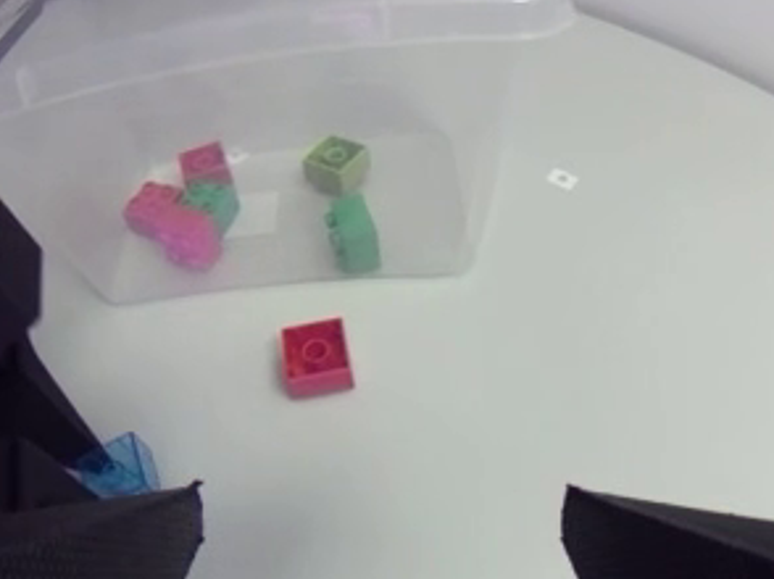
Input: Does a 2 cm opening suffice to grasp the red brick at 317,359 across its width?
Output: No.
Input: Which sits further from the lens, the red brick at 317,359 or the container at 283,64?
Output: red brick
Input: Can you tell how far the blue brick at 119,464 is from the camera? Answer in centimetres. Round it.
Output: 25
